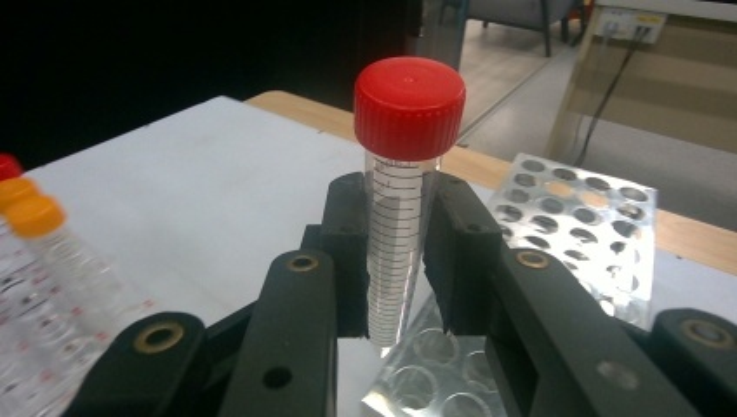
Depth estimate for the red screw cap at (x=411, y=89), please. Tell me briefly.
The distance between the lens and the red screw cap at (x=411, y=89) is 0.060 m.
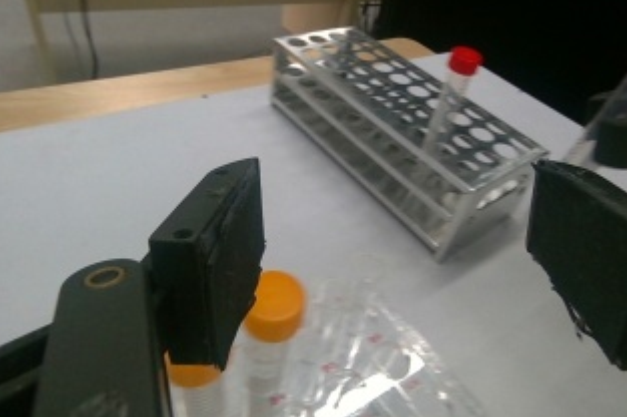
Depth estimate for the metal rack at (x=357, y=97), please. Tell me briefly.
The distance between the lens and the metal rack at (x=357, y=97) is 0.349 m.
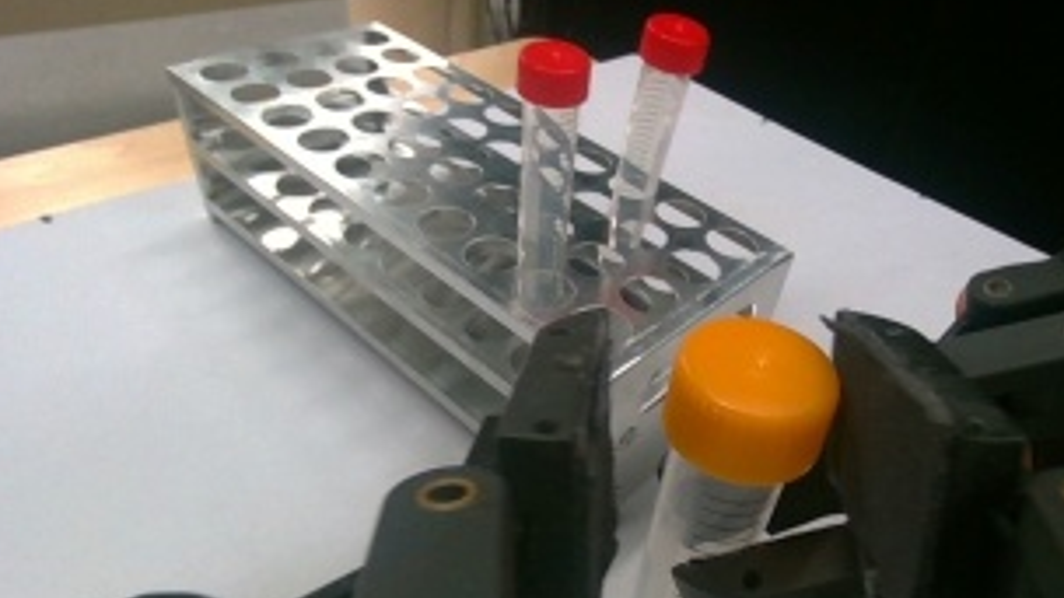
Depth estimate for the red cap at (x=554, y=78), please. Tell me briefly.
The distance between the lens and the red cap at (x=554, y=78) is 0.209 m.
